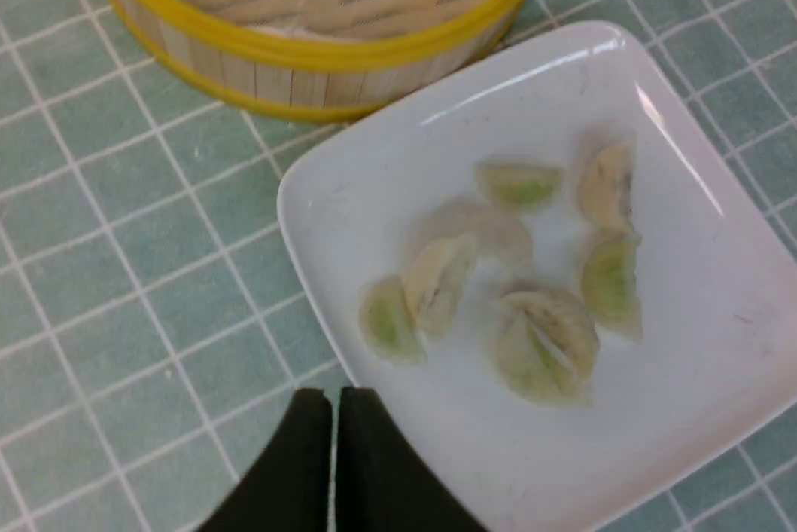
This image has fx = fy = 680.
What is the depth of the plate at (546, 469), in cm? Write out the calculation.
Physical size ≈ 23.6 cm
Opposite edges: (417, 92), (679, 477)
Size in pixels = √((679 − 417)² + (477 − 92)²) = 466 px
Distance = focal length × physical size / size in pixels = 680 × 23.6 / 466 = 34.4 cm
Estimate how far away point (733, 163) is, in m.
0.39
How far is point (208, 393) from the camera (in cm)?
34.3
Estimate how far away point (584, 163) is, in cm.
38.1
